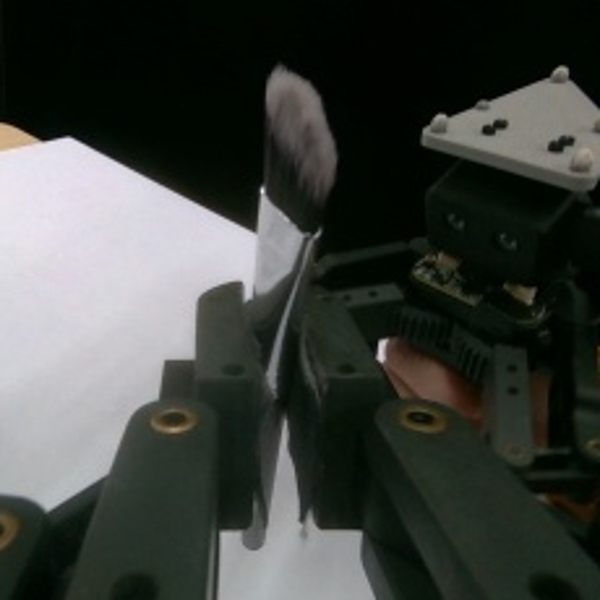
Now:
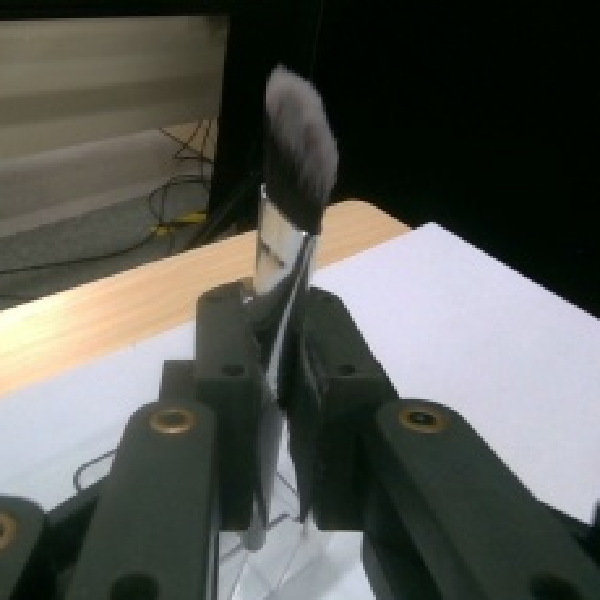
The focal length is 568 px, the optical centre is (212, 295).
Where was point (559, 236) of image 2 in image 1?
[235, 183]
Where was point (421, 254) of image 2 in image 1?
[44, 160]
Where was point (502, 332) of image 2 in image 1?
[110, 221]
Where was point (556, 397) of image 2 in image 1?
[150, 269]
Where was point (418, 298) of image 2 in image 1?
[27, 194]
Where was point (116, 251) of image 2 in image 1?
out of view
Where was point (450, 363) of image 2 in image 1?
[43, 246]
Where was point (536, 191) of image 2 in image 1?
[212, 143]
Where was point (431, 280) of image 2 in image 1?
[48, 180]
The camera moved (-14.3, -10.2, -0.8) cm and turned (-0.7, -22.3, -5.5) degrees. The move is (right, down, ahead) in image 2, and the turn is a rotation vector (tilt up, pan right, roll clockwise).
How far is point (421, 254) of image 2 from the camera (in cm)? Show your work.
Match in image 1: (44, 160)
Lens distortion: small
Corrected for the turn = (44, 160) rotated by (0.7, 22.3, 5.5) degrees = (283, 153)
Shift in x = 283 - 421 = -138 px
Pixels from centre = 283 - 212 = 71 px
Depth = (focal length × move right - pixels from centre × move ahead) / shift = (568 × (-14.3) - 71 × (-0.8)) / (-138) = (-8122.4 - (-56.8)) / (-138) = -8065.6 / (-138) = 58.4 cm
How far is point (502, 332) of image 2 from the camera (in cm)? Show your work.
Match in image 1: (110, 221)
Lens distortion: small
Corrected for the turn = (110, 221) rotated by (0.7, 22.3, 5.5) degrees = (342, 214)
Shift in x = 342 - 502 = -160 px
Pixels from centre = 342 - 212 = 130 px
Depth = (focal length × move right - pixels from centre × move ahead) / shift = (568 × (-14.3) - 130 × (-0.8)) / (-160) = (-8122.4 - (-104)) / (-160) = -8018.4 / (-160) = 50.1 cm
